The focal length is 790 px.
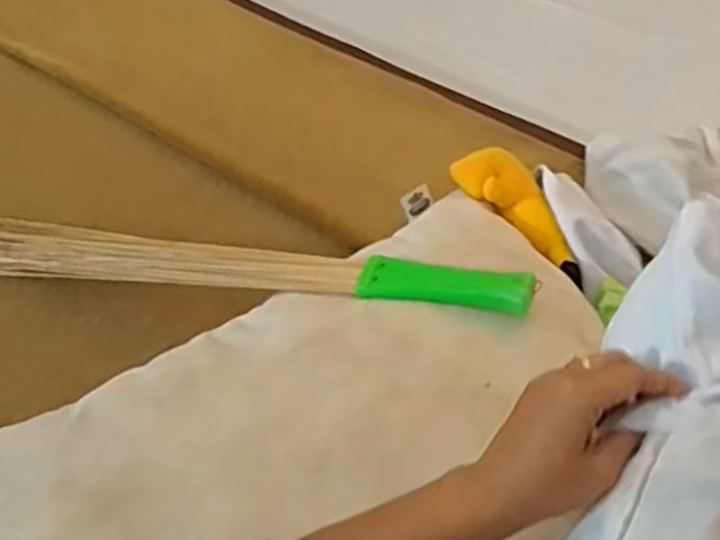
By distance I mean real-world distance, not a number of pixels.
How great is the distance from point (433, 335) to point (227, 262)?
25.0 centimetres

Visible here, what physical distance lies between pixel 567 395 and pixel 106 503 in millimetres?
357

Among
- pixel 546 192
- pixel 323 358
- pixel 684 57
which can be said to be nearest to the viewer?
pixel 323 358

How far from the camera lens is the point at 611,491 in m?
0.462

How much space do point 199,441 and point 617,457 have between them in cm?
31.9

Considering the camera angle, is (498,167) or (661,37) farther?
(661,37)

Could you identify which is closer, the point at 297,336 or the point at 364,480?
the point at 364,480

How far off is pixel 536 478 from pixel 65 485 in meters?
0.378

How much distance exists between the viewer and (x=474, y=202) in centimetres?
84.1

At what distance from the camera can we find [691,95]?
3.580 ft

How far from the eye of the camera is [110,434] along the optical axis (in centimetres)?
64.5

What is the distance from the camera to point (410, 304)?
723 millimetres

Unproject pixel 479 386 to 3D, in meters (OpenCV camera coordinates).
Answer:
(0.100, 0.098, 0.663)

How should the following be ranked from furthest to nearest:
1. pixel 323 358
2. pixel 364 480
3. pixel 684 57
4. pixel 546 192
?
1. pixel 684 57
2. pixel 546 192
3. pixel 323 358
4. pixel 364 480

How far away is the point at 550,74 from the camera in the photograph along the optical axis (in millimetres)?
1204

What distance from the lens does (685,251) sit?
50.7cm

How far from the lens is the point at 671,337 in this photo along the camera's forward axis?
50.1 cm

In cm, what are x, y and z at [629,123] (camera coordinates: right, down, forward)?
(38.0, -20.6, 112.0)

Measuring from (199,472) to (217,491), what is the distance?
23 mm

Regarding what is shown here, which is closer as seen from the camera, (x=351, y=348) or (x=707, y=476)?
(x=707, y=476)

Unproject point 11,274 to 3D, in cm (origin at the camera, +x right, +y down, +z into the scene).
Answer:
(-40.5, 0.5, 91.4)

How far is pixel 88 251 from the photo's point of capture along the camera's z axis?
2.898ft

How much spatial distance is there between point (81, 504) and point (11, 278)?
400 mm
